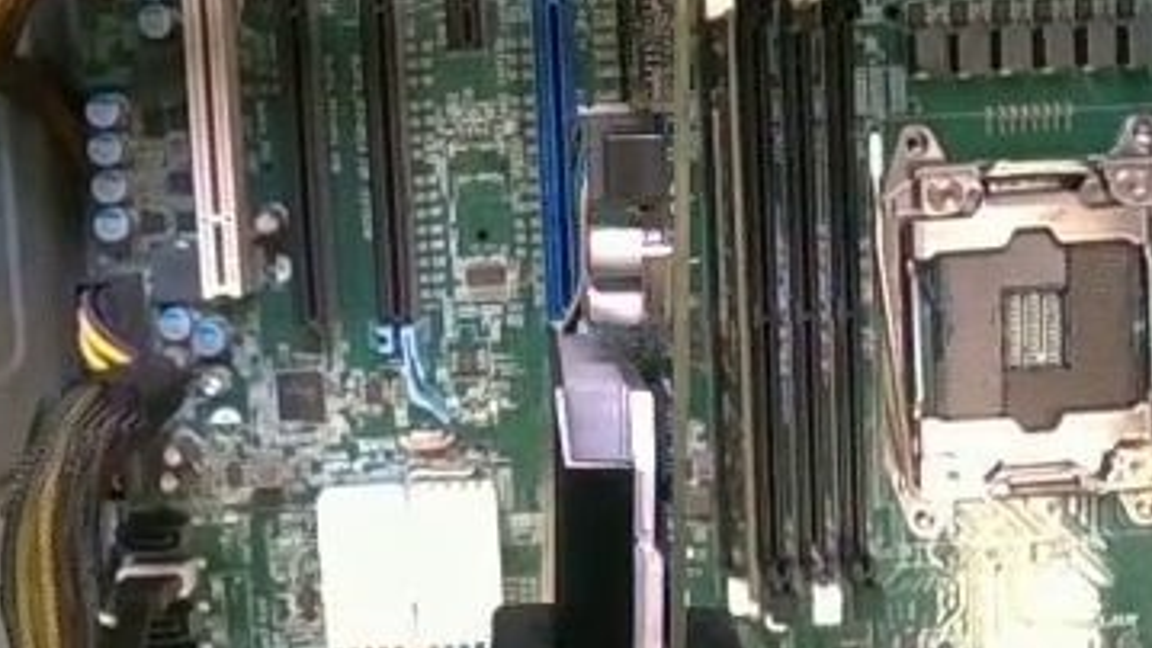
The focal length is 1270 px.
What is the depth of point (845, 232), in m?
0.309
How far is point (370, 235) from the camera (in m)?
0.310
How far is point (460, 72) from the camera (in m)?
0.308
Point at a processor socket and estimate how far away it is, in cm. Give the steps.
Location: (1031, 274)
Endpoints: (1026, 163), (1040, 493)
Span in the image = √((1040 - 1026)² + (493 - 163)²) = 330 px
True span ≈ 8.2 cm
Distance = focal length × true span / span in the image = 1270 × 8.2 / 330 = 31.6 cm
